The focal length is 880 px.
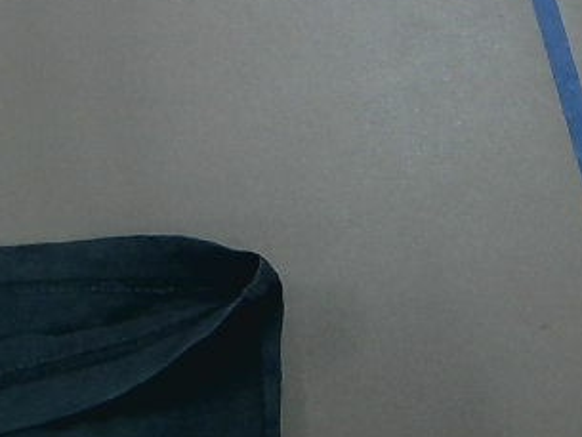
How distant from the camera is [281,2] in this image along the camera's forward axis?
1.285 feet

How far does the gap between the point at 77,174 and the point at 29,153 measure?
2.5cm

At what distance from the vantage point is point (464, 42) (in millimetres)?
381

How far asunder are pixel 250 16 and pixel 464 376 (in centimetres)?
17.7

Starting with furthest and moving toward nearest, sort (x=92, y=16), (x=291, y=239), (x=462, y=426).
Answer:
(x=92, y=16) > (x=291, y=239) > (x=462, y=426)

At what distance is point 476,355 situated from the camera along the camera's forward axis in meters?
0.342

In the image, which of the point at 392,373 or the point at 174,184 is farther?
the point at 174,184

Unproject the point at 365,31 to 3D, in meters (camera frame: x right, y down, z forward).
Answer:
(0.033, -0.082, 0.385)

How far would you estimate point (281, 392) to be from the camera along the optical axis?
0.343m

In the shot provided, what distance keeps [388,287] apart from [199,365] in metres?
0.079

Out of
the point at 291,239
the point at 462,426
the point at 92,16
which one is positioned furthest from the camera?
the point at 92,16

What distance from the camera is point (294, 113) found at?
0.375 meters

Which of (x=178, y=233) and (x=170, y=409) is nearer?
(x=170, y=409)

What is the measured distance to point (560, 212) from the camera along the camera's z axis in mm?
357

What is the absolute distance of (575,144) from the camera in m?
0.365

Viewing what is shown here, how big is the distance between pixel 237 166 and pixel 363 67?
2.75 inches

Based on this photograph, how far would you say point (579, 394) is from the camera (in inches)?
13.25

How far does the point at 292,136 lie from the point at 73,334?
120 millimetres

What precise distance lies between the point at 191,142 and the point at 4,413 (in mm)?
130

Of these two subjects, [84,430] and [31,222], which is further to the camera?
[31,222]

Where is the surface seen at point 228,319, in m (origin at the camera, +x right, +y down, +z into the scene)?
(-0.025, 0.039, 0.347)

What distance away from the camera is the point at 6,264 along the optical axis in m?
0.362

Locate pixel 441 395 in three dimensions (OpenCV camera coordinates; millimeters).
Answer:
(55, 65, 339)
